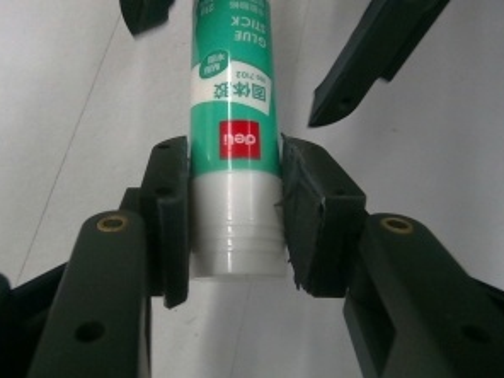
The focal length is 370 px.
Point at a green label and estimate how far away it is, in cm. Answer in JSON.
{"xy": [232, 131], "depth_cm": 8.3}
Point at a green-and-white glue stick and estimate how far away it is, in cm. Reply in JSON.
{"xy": [237, 237], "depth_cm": 7.7}
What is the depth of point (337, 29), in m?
0.178
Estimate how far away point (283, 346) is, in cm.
13.7
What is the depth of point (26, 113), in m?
0.173
